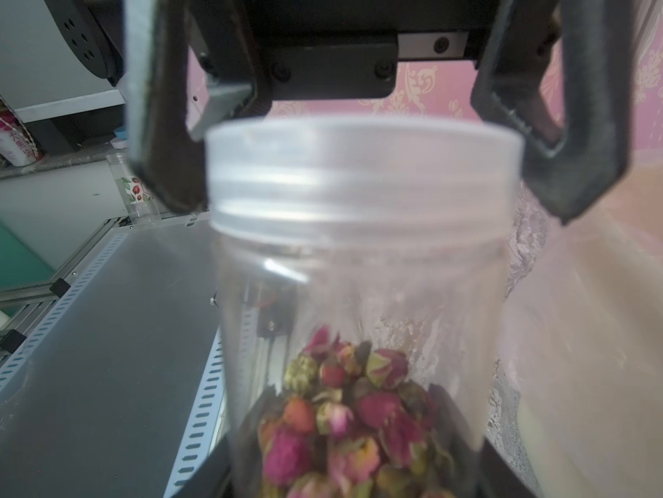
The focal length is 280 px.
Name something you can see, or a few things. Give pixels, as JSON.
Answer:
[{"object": "translucent lid", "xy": [359, 173]}, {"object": "moldy dried flower tea", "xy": [338, 423]}]

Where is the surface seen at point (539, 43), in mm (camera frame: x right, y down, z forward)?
(64, -59, 80)

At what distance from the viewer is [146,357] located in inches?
18.38

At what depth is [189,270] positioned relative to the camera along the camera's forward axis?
60.5 cm

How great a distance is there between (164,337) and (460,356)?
1.781 feet

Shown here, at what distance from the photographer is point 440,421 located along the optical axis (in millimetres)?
62

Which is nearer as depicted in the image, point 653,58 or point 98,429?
point 98,429

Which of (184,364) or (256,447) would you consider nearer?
(256,447)

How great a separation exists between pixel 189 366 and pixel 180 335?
6.9cm

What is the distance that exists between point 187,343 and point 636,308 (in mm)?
524

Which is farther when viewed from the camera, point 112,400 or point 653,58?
point 653,58

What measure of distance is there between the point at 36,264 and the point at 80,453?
88.5 centimetres

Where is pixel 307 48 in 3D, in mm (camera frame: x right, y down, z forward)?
(-8, -68, 102)

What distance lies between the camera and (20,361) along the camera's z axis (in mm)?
518

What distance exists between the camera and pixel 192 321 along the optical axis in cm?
50.3

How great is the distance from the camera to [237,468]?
65mm

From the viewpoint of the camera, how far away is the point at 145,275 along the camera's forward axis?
62.2 cm

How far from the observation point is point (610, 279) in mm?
122
